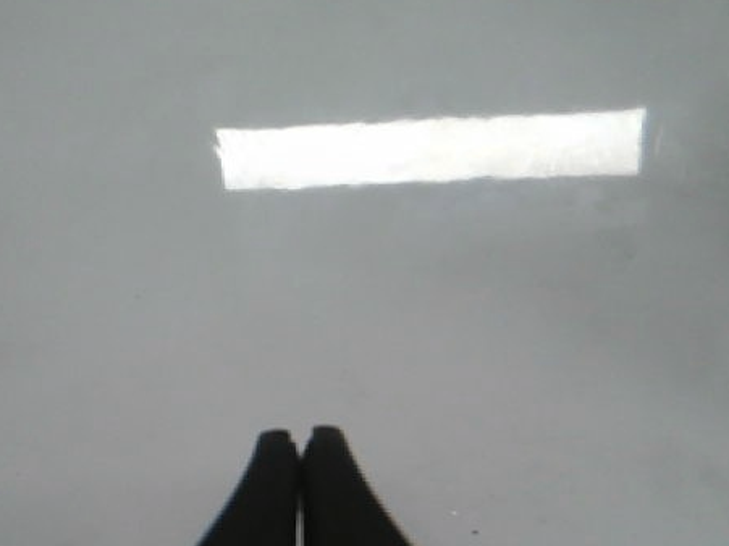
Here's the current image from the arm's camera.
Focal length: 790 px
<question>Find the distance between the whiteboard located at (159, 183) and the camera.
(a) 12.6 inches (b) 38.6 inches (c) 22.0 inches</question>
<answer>a</answer>
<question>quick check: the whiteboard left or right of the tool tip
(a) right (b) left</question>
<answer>b</answer>
